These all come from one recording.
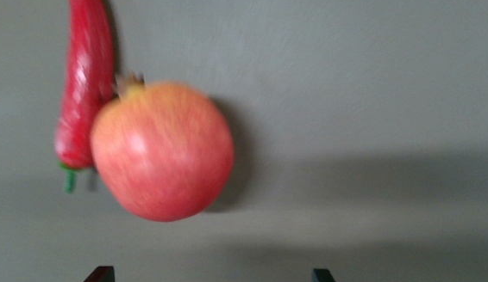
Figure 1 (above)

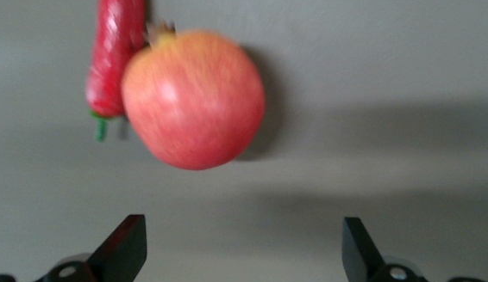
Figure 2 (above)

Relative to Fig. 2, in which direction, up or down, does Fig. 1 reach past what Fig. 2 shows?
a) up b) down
a

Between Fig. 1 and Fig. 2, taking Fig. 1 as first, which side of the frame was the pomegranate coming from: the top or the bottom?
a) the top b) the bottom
b

